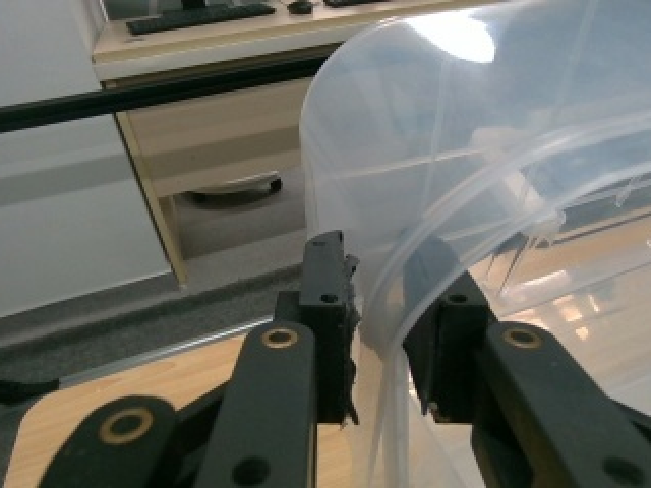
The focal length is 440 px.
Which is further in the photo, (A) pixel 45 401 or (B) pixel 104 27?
(B) pixel 104 27

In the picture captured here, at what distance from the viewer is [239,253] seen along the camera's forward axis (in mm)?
1589

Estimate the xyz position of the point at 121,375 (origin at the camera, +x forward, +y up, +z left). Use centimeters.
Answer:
(41.1, -12.2, 19.0)

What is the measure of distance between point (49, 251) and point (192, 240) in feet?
1.67

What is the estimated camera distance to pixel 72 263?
51.13 inches

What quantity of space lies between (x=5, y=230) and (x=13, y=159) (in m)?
0.21

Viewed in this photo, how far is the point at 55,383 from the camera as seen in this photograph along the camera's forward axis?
45.35 inches

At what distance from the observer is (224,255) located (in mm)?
1589

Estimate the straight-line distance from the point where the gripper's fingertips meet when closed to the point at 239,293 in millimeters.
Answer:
1339

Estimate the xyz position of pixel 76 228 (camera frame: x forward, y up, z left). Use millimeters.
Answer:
(1247, 43, 704)

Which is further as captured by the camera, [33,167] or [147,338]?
[147,338]

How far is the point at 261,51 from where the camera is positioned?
1.16 meters

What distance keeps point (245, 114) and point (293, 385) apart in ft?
4.23

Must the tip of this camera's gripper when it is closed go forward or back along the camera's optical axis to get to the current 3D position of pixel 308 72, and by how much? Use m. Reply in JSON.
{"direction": "forward", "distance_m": 0.831}

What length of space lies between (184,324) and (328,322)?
4.369 ft

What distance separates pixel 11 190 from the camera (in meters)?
1.14

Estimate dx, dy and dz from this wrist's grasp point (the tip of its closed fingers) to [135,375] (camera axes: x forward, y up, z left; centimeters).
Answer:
(29.6, -11.5, 18.7)

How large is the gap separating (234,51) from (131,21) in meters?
0.46

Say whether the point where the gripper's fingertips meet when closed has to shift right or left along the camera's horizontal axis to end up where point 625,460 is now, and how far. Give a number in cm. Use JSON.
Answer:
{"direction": "right", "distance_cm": 2.3}

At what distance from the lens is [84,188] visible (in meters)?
1.20

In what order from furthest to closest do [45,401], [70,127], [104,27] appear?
[104,27] > [70,127] > [45,401]

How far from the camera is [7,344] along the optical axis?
1.31 metres

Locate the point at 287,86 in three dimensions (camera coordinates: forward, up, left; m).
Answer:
(1.270, 0.454, 0.108)

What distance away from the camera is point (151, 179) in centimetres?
127.7

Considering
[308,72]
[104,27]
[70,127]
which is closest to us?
[308,72]

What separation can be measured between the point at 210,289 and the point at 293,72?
0.78 metres

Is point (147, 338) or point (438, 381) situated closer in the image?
point (438, 381)
